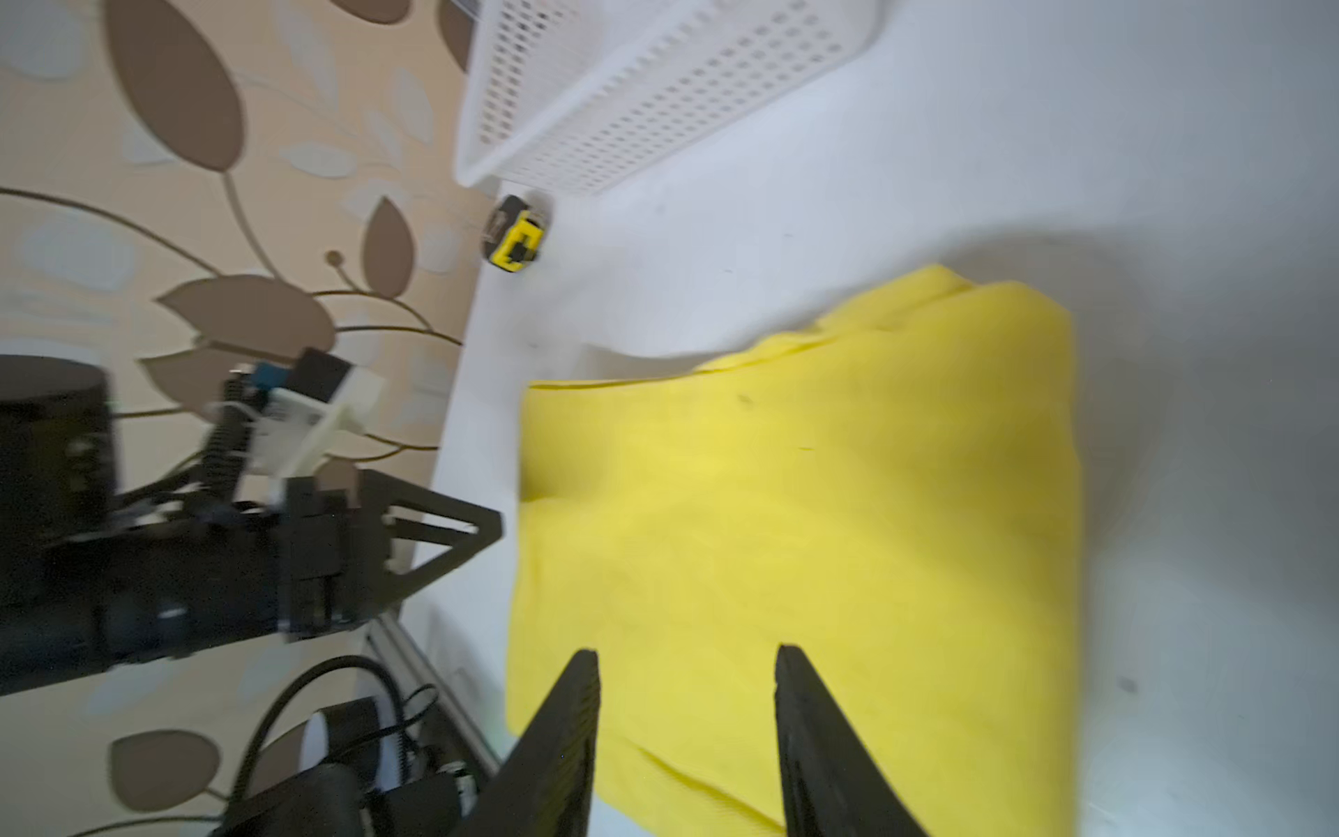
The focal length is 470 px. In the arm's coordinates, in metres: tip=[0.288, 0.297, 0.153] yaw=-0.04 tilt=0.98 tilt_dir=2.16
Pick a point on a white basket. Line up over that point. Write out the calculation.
White basket: at (653, 95)
Spot straight below the gripper: (891, 618)
Gap right in the image ≈ -0.098 m
Gap up in the image ≈ 0.280 m
Image right, in the arm's axes = (cos(yaw), sin(yaw)) = (cos(-0.04), sin(-0.04)) = (0.999, -0.040)
Image up, in the arm's axes = (-sin(yaw), cos(yaw)) = (0.040, 0.999)
Move = gap right × image right + gap up × image up = -0.098 × (0.999, -0.040) + 0.280 × (0.040, 0.999) = (-0.087, 0.284) m
New position = tip + move = (0.288, 0.297) + (-0.087, 0.284) = (0.201, 0.581) m
Length of the move = √((-0.087)² + 0.284²) = 0.297 m
Lined up before the move (within 0.02 m)? 0.297 ≥ 0.02, so no
